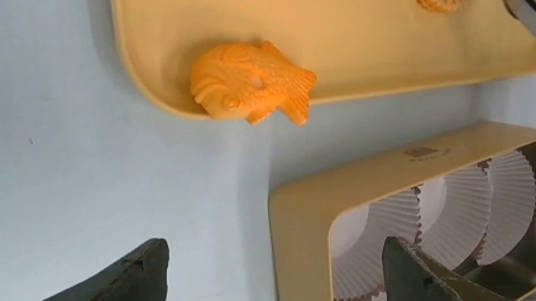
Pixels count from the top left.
If the paper cup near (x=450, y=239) gets towed away from the middle of the image, which side goes last, left or right?
Left.
A hand reaching in from which edge of the photo is more likely to knock the paper cup, right or left?
Right.
Would the camera flash's light be weaker by the time it reached the paper cup than at the orange fish-shaped snack?
Yes.
Tearing strips off a print of this image starting at its top, which of the paper cup or the orange fish-shaped snack is torn away first?
The orange fish-shaped snack.
If a second camera were placed far out along the first camera's view direction, facing back at it, which object would it see as closer, the paper cup or the orange fish-shaped snack?
The paper cup.
In a coordinate system for this image where y increases upward, would the paper cup get a lower y value than the orange fish-shaped snack?
Yes.
